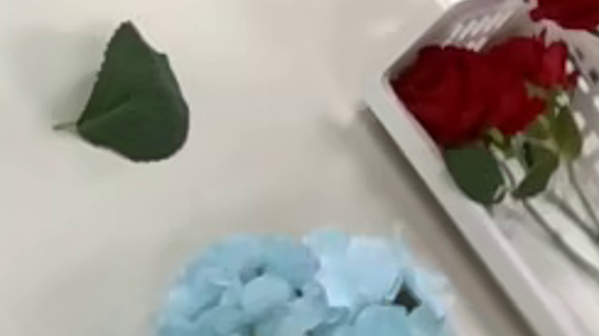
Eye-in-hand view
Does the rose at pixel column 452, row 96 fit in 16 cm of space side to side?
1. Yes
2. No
1
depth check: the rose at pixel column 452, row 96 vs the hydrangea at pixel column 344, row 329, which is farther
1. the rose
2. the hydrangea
1
